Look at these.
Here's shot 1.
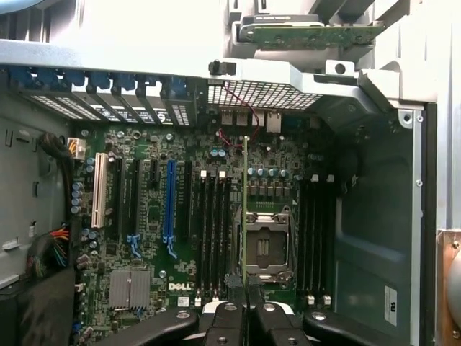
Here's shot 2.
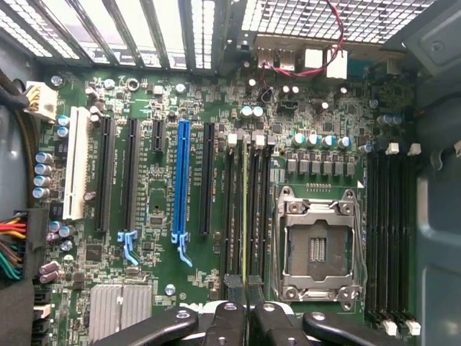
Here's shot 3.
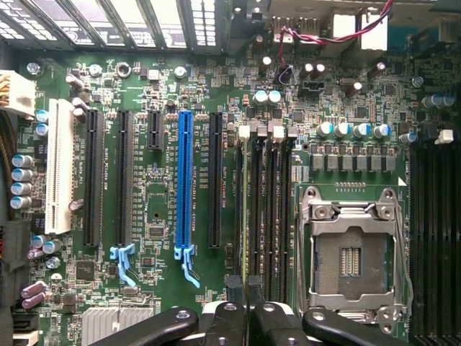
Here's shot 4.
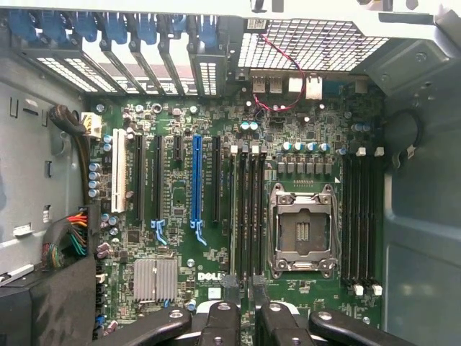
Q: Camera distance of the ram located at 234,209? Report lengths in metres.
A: Approximately 0.307 meters.
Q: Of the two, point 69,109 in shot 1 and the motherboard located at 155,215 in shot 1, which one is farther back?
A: The motherboard located at 155,215 in shot 1, it's more distant.
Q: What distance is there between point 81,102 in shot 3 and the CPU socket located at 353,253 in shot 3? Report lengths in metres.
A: That's roughly 0.212 meters.
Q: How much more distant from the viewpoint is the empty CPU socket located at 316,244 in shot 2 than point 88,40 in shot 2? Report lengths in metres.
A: Something like 0.045 meters.
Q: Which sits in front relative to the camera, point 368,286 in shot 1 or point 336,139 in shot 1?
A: Point 368,286 in shot 1.
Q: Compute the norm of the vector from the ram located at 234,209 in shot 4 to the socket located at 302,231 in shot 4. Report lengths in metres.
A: Around 0.079 meters.
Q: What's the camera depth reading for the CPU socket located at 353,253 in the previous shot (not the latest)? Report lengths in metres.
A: It's roughly 0.199 meters from the lens.
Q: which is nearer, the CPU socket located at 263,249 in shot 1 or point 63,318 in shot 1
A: Point 63,318 in shot 1 is nearer the lens.
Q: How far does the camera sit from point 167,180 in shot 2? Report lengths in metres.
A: Somewhere near 0.235 meters.
